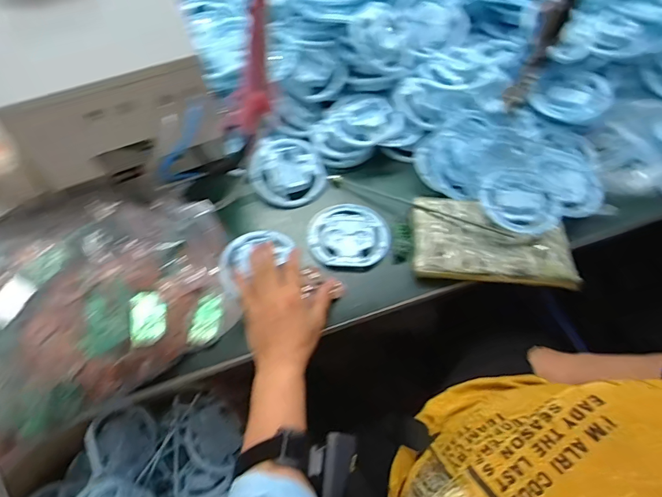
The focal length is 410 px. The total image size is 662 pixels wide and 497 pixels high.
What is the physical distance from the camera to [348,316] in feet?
1.736

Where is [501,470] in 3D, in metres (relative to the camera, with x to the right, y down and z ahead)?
(0.110, 0.143, 0.263)

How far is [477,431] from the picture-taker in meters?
0.371

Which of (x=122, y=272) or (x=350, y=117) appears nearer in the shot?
(x=122, y=272)

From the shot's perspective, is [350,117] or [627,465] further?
[350,117]

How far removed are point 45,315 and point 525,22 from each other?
764 mm

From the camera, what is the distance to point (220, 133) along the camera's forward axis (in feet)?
1.816

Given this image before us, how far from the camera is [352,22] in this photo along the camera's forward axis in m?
0.574

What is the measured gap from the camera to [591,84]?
0.656m

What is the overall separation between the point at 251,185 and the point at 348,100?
204 mm

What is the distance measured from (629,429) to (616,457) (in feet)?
0.062

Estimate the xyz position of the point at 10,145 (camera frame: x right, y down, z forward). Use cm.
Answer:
(-34.7, -11.1, 44.1)

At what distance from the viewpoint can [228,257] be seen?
546mm

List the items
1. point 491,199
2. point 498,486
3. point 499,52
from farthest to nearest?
point 499,52
point 491,199
point 498,486

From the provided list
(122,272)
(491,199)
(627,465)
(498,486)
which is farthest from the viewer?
(491,199)

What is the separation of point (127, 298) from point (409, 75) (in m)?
0.513

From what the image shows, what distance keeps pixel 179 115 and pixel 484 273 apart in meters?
0.421

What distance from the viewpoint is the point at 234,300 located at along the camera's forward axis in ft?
1.652

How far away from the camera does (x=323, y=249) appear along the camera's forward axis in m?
0.561

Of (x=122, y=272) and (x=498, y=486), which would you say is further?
(x=122, y=272)

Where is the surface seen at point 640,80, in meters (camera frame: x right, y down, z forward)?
(0.517, -0.280, 0.679)

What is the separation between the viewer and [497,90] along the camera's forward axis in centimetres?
61.2

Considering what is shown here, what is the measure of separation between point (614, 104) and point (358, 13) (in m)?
0.432
